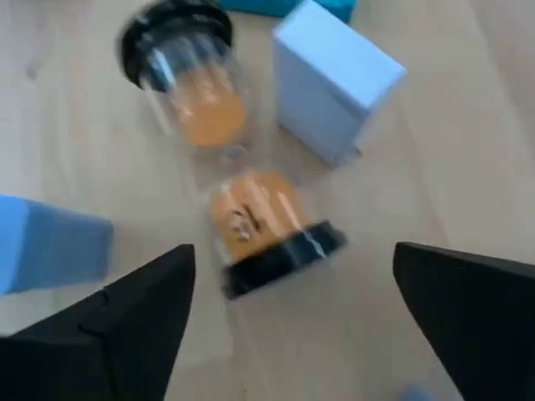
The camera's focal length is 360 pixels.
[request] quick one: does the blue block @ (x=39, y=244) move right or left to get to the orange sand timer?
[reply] right
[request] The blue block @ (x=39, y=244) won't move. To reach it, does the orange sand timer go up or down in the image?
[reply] down
